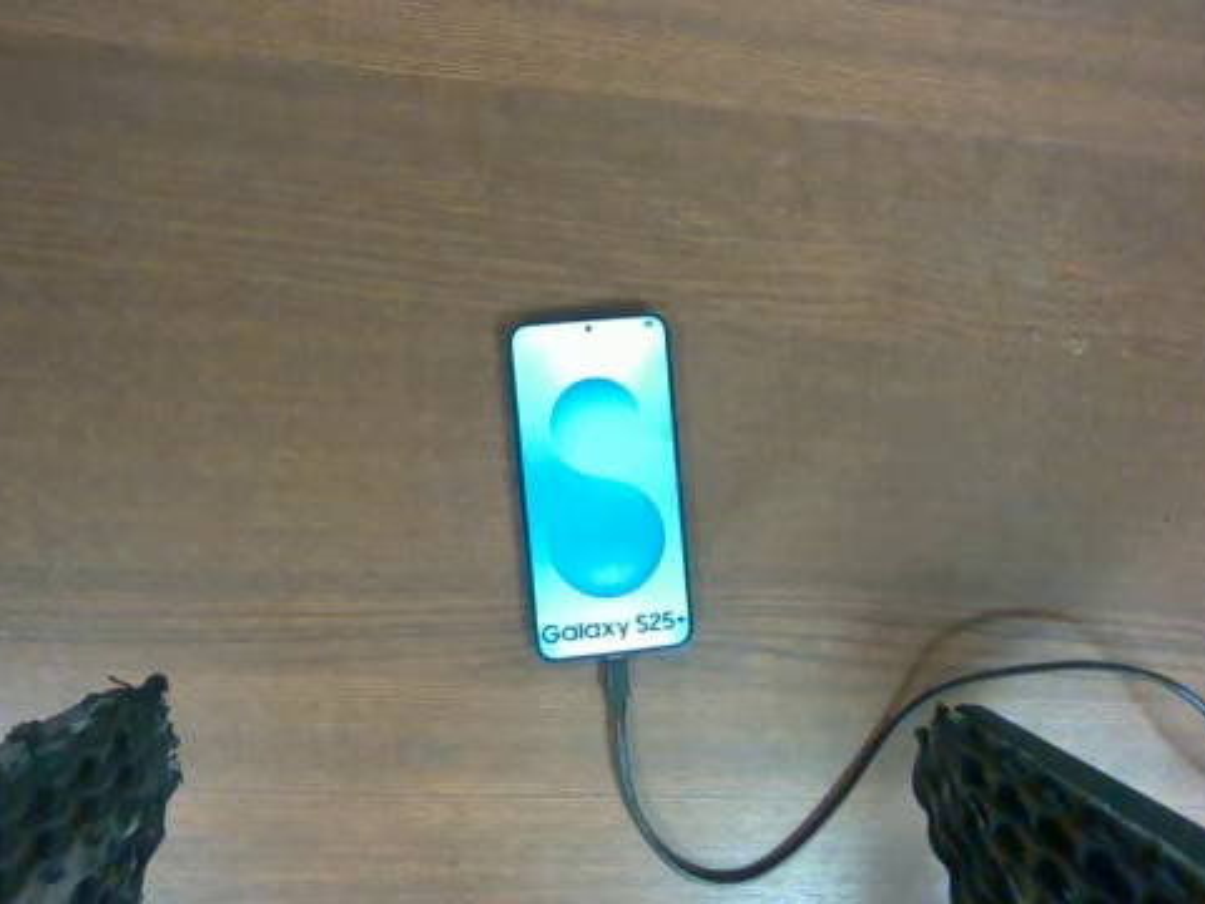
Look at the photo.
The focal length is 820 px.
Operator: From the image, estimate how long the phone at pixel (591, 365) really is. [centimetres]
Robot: roughly 15.8 cm
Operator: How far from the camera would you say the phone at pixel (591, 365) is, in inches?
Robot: roughly 15.0 in
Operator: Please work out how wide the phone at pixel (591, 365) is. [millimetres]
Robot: roughly 74 mm
